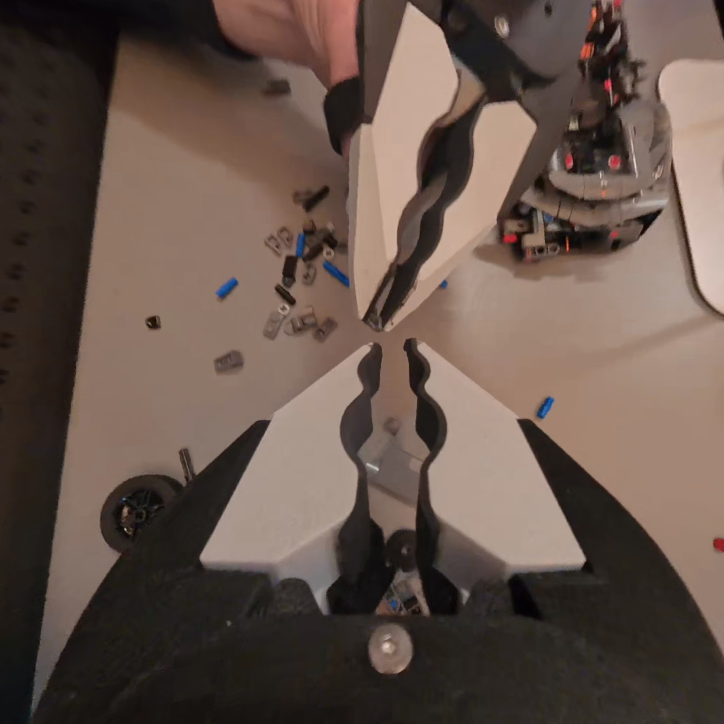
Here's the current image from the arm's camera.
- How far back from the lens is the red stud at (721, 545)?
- I'd say 21.5 cm.
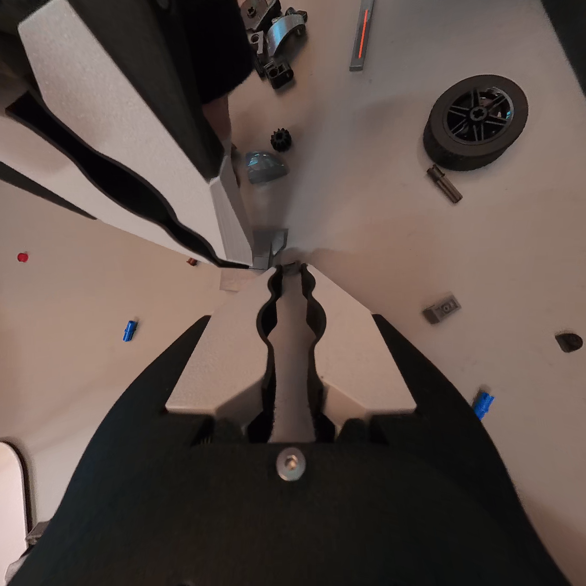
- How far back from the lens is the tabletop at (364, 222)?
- I'd say 14.7 cm.
